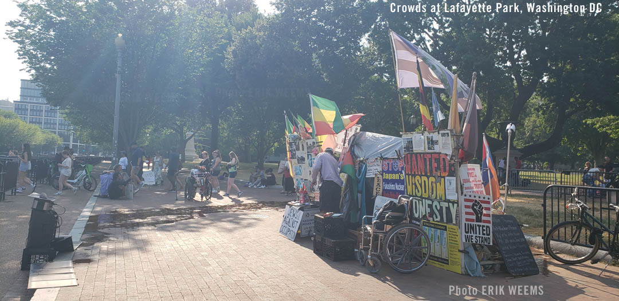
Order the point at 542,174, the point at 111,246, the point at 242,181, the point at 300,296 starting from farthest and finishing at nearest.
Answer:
the point at 242,181 > the point at 542,174 > the point at 111,246 > the point at 300,296

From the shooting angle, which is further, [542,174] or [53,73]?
[53,73]

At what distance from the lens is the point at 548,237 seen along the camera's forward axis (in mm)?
7488

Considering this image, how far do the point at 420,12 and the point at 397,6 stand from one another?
1601 millimetres

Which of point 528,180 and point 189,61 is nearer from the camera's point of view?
point 528,180

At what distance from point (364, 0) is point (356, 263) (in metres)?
25.0

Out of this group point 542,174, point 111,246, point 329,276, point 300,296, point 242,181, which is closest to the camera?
point 300,296

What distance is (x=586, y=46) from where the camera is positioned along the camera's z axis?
2319 centimetres

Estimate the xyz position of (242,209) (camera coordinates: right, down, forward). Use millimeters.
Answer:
(-2128, 1866, 13734)

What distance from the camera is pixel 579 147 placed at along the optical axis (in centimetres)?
5128

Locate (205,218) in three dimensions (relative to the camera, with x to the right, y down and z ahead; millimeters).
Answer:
(-2809, 1826, 11734)

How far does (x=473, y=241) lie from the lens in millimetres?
6496

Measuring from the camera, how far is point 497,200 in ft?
27.7

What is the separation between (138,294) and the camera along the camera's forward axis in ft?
17.0

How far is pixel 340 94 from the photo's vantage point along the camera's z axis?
28641 millimetres

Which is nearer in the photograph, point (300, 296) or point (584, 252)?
point (300, 296)

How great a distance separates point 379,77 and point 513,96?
990 centimetres

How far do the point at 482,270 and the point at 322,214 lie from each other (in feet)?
9.17

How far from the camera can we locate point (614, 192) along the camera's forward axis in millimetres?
9031

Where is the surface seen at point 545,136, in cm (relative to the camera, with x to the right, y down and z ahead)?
(2876, -174, 5288)

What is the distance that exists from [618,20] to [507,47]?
6528mm

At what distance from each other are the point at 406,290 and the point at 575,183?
17621mm

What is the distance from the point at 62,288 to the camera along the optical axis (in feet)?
17.5
